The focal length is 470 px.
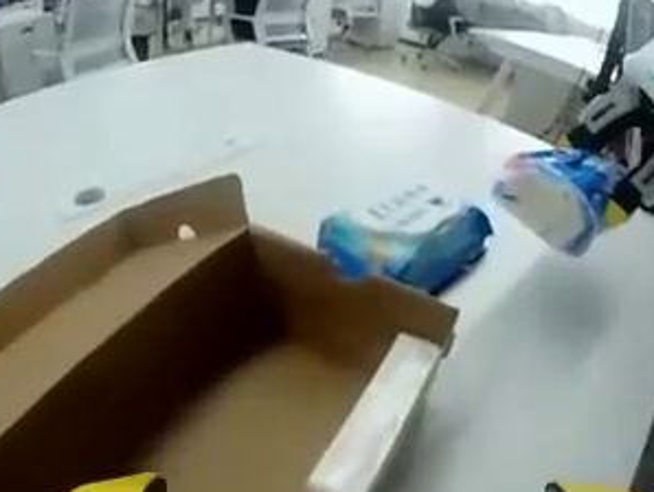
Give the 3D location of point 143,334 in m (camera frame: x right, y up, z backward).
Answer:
(-0.105, -0.049, -0.249)

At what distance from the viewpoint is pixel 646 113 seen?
31.0cm

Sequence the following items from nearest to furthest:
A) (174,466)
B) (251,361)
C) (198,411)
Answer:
(174,466), (198,411), (251,361)

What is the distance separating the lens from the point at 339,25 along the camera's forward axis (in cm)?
447.3

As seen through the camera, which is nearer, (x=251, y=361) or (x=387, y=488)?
(x=387, y=488)

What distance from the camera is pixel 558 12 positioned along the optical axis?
3783 millimetres

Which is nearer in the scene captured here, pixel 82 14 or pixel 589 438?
pixel 589 438

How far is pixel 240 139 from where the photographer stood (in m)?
0.65

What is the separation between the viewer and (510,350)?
0.36 metres

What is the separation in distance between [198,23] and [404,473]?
4.41 m

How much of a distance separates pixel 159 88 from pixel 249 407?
29.36 inches

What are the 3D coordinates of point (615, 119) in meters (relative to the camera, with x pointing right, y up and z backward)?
(0.240, 0.113, -0.329)

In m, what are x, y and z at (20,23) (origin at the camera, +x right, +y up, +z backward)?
(-1.881, 1.420, -2.170)

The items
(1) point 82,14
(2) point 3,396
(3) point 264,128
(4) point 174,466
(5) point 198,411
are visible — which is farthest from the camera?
(1) point 82,14

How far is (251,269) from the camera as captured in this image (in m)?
0.32

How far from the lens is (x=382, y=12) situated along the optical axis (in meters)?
4.49

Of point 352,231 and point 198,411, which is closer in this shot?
point 198,411

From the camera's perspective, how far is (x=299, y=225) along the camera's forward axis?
47.9cm

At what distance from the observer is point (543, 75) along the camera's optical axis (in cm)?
221.9

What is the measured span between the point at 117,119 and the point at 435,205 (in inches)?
22.19

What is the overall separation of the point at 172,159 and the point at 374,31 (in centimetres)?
462.0

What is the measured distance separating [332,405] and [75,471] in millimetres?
173

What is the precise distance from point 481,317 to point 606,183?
0.16 metres
